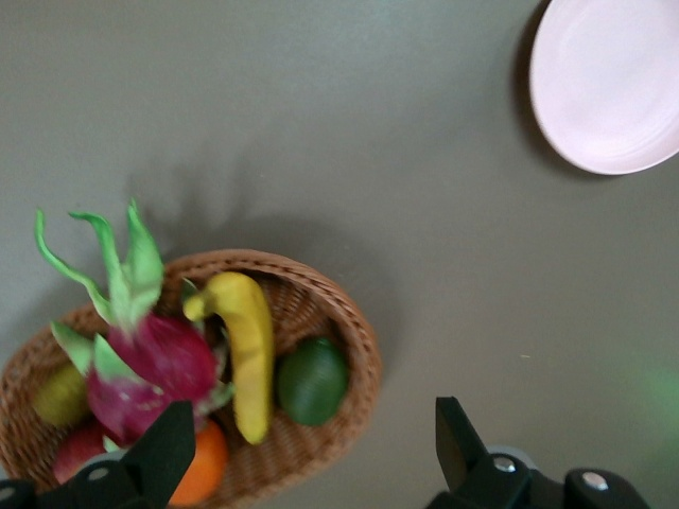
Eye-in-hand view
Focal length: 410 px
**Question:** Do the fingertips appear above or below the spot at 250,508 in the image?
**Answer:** Above.

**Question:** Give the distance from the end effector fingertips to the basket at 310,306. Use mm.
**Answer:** Around 237mm.

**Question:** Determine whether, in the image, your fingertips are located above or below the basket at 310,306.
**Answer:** Below.

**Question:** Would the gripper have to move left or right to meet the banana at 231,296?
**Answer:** Left.

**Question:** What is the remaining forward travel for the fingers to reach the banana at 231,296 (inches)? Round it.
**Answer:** Around 6in.

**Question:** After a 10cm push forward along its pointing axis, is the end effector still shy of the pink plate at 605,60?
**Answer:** Yes.

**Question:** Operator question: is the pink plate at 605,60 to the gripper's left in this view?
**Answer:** No.

